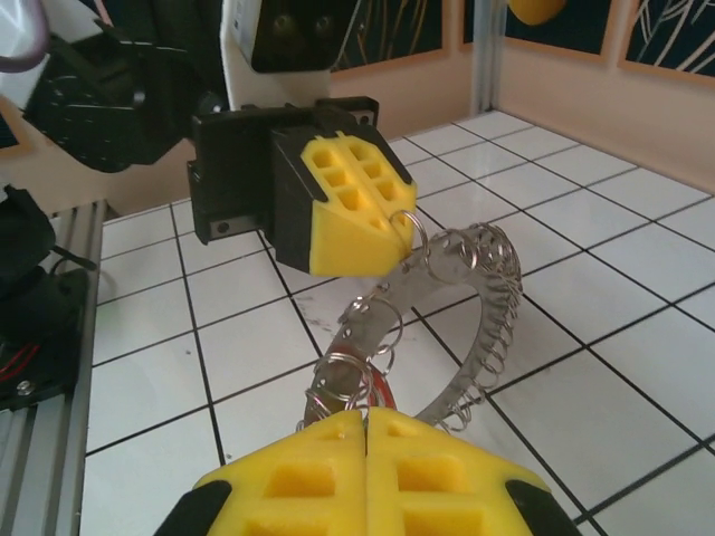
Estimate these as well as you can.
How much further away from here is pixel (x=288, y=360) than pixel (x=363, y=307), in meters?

0.232 meters

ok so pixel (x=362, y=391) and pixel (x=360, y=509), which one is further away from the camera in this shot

Pixel (x=362, y=391)

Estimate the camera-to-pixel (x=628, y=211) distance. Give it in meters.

0.512 meters

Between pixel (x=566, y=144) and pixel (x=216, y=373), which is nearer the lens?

Pixel (x=216, y=373)

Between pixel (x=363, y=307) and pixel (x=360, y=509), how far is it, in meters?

0.106 meters

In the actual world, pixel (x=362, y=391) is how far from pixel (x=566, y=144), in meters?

0.644 meters

